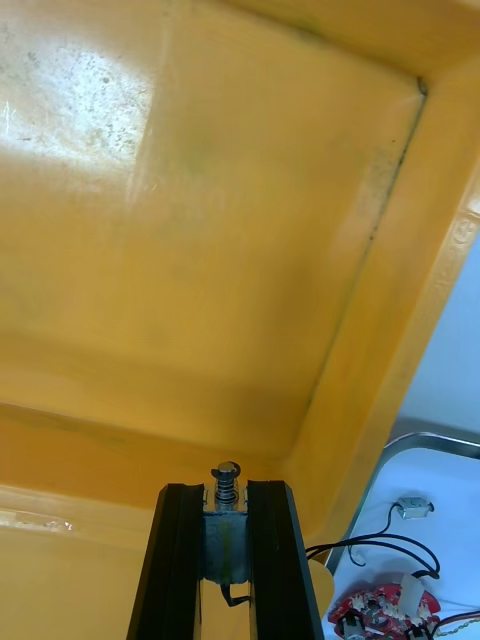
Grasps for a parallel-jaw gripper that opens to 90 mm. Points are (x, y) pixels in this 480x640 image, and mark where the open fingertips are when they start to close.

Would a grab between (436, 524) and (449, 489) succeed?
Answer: No

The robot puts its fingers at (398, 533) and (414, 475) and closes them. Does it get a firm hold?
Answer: Yes

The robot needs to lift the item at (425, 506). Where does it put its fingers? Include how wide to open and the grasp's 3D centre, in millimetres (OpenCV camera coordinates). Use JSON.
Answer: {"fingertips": [[411, 521], [417, 488]], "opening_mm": 32, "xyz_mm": [147, 155, 310]}

